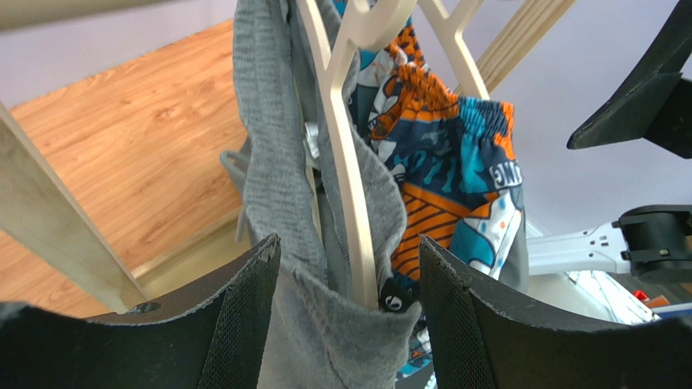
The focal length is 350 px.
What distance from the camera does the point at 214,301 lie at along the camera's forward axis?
3.13 inches

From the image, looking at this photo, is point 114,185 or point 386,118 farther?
point 114,185

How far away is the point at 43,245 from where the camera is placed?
11.2cm

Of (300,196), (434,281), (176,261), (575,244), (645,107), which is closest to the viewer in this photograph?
(434,281)

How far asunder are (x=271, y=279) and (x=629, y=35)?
66.2 cm

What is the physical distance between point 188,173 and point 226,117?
0.154 meters

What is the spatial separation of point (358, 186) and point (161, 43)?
0.787 meters

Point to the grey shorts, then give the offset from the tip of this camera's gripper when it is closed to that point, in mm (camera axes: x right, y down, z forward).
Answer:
(268, 146), offset (-57, -55, 95)

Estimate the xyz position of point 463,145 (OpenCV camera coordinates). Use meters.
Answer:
(0.085, -0.040, 0.264)

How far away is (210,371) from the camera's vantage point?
0.076 m

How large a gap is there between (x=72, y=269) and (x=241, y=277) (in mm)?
86

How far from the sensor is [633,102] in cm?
25.2

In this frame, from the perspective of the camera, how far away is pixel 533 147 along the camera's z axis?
0.739 m

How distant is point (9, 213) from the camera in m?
0.093

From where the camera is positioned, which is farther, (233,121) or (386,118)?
(233,121)

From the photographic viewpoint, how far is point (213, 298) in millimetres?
81

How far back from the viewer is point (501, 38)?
0.470 metres

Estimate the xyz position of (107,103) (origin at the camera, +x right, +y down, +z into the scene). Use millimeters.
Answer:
(-464, -180, 663)
